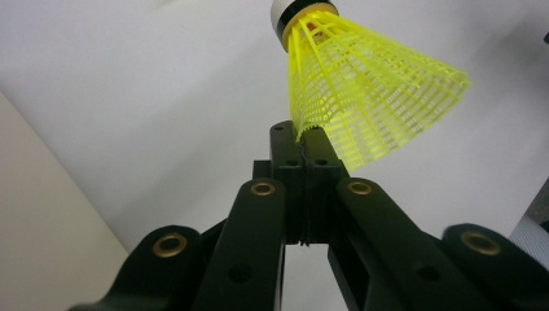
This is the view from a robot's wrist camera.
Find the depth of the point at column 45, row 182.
0.195 meters.

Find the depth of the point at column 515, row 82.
0.285 meters.

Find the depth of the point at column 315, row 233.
0.089 meters.

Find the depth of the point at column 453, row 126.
0.261 meters.

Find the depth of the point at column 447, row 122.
0.261 meters.

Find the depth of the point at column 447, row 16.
0.295 meters.

